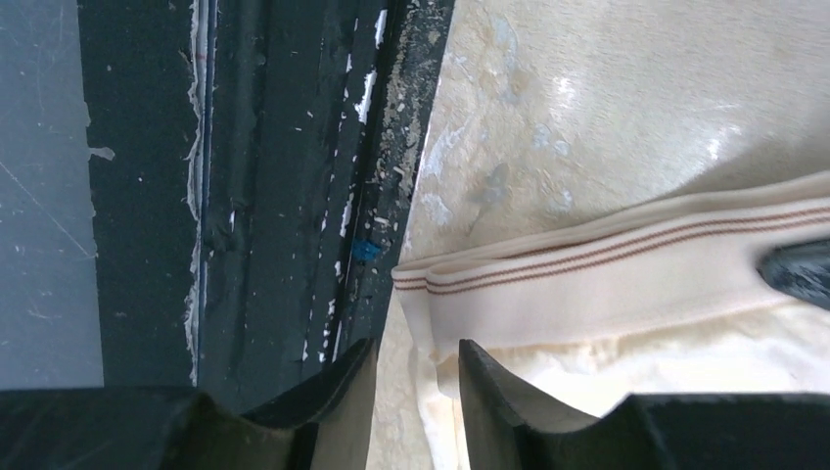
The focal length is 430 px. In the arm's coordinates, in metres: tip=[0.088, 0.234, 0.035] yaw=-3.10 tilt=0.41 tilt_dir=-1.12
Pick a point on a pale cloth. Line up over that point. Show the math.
Pale cloth: pixel (618, 305)
Where the gripper would land: (427, 306)
Gap right in the image ≈ 0.069 m
Gap up in the image ≈ 0.010 m
Image right, in the arm's axes = (cos(yaw), sin(yaw)) = (cos(-3.10), sin(-3.10)) = (-0.999, -0.042)
Image up, in the arm's axes = (-sin(yaw), cos(yaw)) = (0.042, -0.999)
Move = gap right × image right + gap up × image up = 0.069 × (-0.999, -0.042) + 0.010 × (0.042, -0.999) = (-0.069, -0.013) m
Target = tip + move = (0.088, 0.234) + (-0.069, -0.013) = (0.019, 0.221) m
Distance to move = √((-0.069)² + (-0.013)²) = 0.070 m
Lined up already (within 0.02 m)? 0.070 ≥ 0.02, so no
